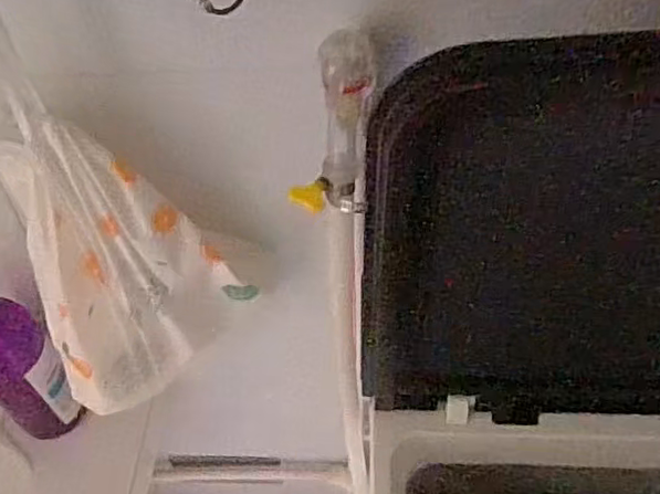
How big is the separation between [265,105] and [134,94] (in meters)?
0.119

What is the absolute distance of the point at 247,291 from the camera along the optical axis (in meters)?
0.692

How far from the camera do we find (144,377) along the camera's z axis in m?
0.692

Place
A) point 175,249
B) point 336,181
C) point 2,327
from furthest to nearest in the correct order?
point 2,327
point 175,249
point 336,181

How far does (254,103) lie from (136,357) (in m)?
0.275

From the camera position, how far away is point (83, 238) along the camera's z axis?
1.924ft

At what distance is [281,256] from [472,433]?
257mm

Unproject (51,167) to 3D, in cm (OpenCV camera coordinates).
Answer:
(-22.9, -6.3, 54.6)

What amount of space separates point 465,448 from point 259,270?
0.888 feet

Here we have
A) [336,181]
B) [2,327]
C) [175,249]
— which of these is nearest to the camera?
[336,181]

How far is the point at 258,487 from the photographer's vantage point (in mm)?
1228

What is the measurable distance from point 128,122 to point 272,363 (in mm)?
591

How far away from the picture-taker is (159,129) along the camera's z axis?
604 mm

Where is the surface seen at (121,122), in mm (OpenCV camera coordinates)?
(-181, -104, 581)

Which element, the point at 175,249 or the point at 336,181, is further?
the point at 175,249

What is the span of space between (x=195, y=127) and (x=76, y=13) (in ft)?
0.458

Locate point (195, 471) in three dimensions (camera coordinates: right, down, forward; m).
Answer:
(-0.226, 0.370, 1.079)

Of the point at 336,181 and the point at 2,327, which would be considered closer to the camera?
the point at 336,181

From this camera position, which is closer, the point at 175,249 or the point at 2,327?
the point at 175,249

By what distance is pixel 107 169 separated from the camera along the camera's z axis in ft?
1.831

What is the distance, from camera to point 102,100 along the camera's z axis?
0.562 m

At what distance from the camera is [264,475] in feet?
3.641

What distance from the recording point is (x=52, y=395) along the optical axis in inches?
29.86
